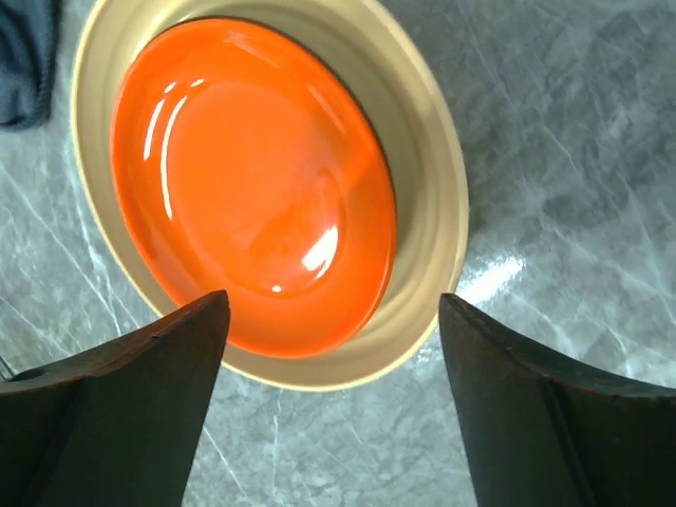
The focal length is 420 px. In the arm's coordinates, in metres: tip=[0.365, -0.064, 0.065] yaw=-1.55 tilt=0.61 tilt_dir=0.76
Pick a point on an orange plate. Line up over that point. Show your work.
Orange plate: at (255, 187)
Where the gripper would land: (355, 276)
Error right in the picture ≈ -0.051 m
Error up in the picture ≈ 0.029 m
Picture right, in the arm's axes = (cos(yaw), sin(yaw)) = (cos(-1.55), sin(-1.55)) = (0.021, -1.000)
Picture up, in the arm's axes = (-sin(yaw), cos(yaw)) = (1.000, 0.021)
Move = error right × picture right + error up × picture up = -0.051 × (0.021, -1.000) + 0.029 × (1.000, 0.021) = (0.028, 0.052) m
Goal = tip + move = (0.365, -0.064) + (0.028, 0.052) = (0.393, -0.012) m
Distance to move = √(0.028² + 0.052²) = 0.059 m
Lined up already (within 0.02 m)? 0.059 ≥ 0.02, so no
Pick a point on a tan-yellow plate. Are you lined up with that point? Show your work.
Tan-yellow plate: at (355, 36)
Where the gripper would land: (355, 276)
Error right in the picture ≈ -0.011 m
Error up in the picture ≈ 0.087 m
Picture right, in the arm's axes = (cos(yaw), sin(yaw)) = (cos(-1.55), sin(-1.55)) = (0.021, -1.000)
Picture up, in the arm's axes = (-sin(yaw), cos(yaw)) = (1.000, 0.021)
Move = error right × picture right + error up × picture up = -0.011 × (0.021, -1.000) + 0.087 × (1.000, 0.021) = (0.087, 0.013) m
Goal = tip + move = (0.365, -0.064) + (0.087, 0.013) = (0.452, -0.051) m
Distance to move = √(0.087² + 0.013²) = 0.088 m
Lined up (within 0.02 m)? 0.088 ≥ 0.02, so no
